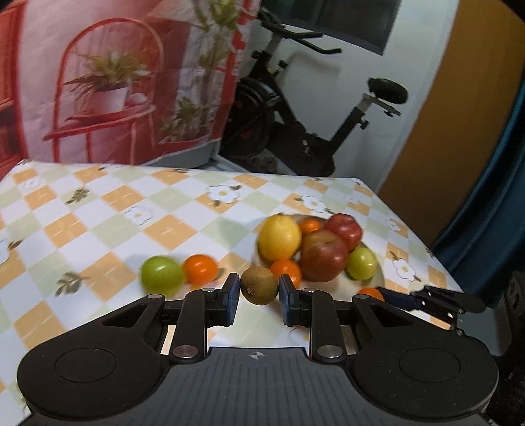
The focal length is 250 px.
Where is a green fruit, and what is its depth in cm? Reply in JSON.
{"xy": [362, 267], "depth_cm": 31.4}
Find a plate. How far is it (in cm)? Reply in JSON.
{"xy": [376, 278], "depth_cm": 32.3}
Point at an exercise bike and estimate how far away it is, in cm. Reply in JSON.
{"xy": [307, 155], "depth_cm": 122.2}
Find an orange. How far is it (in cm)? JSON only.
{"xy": [201, 269], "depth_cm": 25.4}
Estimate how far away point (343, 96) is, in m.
1.22
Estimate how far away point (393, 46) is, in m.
0.94
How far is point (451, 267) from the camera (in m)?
0.68
